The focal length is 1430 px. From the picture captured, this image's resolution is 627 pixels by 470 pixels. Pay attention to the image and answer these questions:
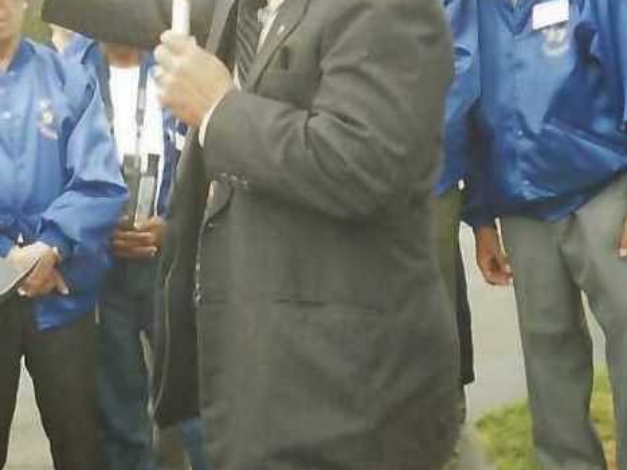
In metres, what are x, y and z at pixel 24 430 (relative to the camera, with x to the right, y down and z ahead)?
(-1.12, 0.76, 5.53)

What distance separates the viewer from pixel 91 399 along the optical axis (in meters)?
4.02

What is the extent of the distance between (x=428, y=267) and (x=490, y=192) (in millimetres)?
2127

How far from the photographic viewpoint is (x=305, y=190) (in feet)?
6.92

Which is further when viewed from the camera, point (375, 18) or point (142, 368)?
point (142, 368)

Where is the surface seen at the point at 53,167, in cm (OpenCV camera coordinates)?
(-72, -19, 391)

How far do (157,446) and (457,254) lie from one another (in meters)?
1.27

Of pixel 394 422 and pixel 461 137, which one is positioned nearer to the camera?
pixel 394 422

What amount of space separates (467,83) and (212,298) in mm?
2095

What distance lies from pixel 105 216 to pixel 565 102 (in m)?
1.37

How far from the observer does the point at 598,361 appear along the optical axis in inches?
226

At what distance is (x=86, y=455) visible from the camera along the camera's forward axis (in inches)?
158

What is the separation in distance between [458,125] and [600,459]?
1.12m

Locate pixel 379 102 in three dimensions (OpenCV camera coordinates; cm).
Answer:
(10, -19, 211)

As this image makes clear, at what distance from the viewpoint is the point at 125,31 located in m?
2.67

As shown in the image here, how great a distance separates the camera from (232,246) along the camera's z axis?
229 cm

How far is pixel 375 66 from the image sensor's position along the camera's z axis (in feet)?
6.96

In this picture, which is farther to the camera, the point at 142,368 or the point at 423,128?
the point at 142,368

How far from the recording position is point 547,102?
165 inches

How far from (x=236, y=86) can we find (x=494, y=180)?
7.38ft

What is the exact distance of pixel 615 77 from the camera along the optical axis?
421 centimetres
